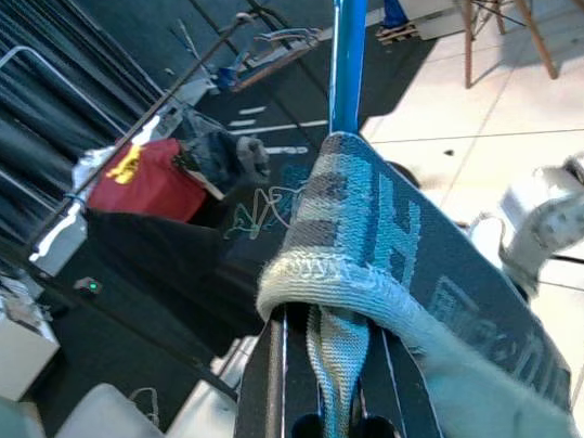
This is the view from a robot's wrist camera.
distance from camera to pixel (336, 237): 86 mm
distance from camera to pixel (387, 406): 69 mm
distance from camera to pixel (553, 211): 355 mm
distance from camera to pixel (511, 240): 376 mm
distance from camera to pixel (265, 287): 87 mm
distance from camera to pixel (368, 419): 68 mm
